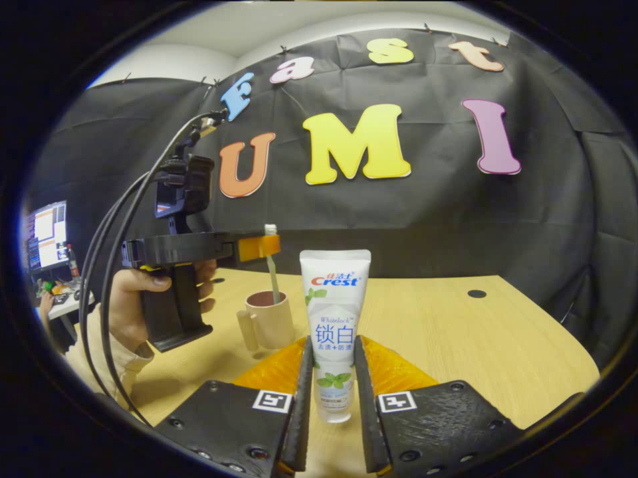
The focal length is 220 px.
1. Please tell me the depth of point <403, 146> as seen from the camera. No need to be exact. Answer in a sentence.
Point <403, 146> is at a depth of 56cm.
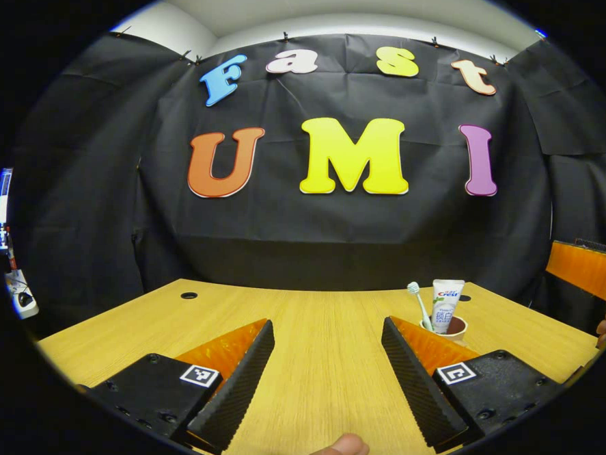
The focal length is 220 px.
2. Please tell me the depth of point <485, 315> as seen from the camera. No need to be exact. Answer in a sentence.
Point <485, 315> is at a depth of 38cm.
